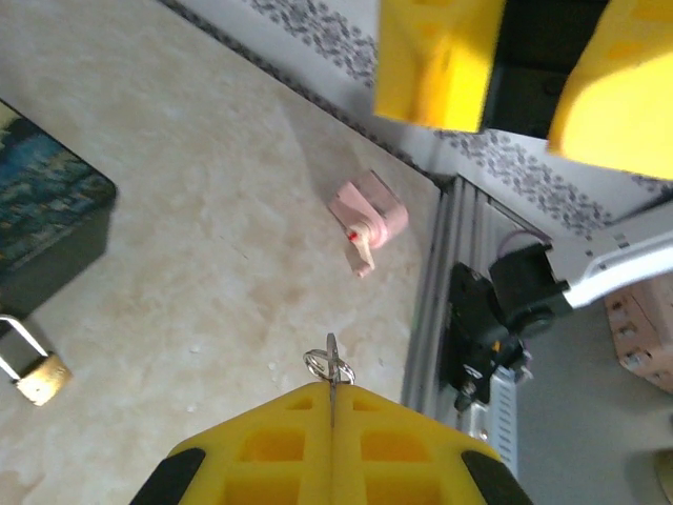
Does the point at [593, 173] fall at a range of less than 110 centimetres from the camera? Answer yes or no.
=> yes
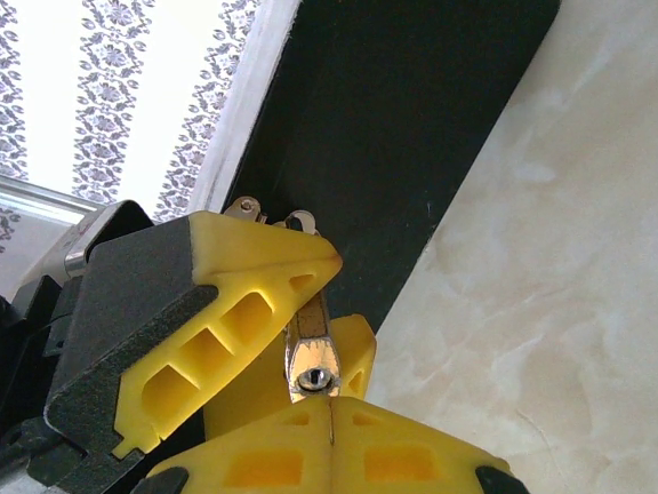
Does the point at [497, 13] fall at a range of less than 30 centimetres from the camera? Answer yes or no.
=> yes
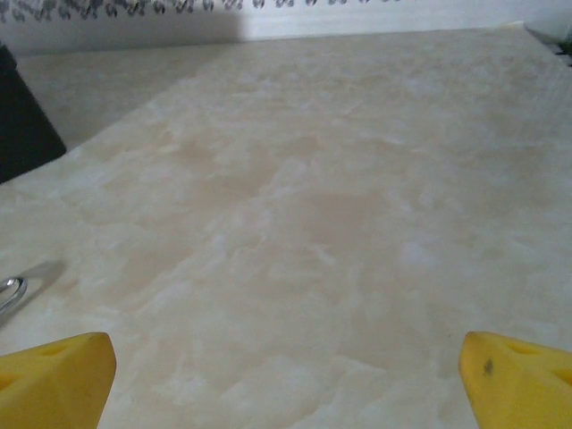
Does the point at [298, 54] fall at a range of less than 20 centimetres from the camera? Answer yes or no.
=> no
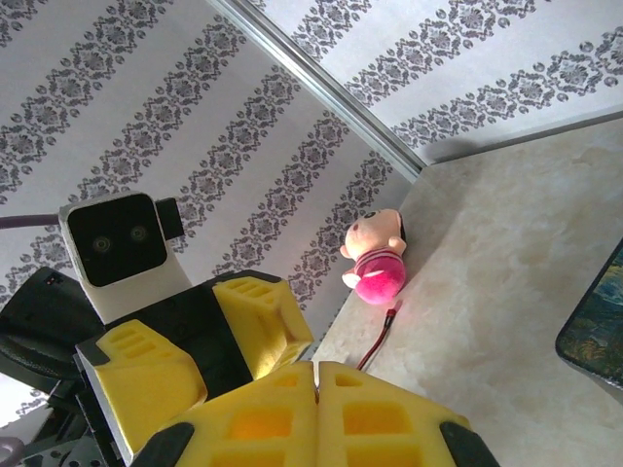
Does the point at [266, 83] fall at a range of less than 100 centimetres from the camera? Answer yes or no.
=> yes
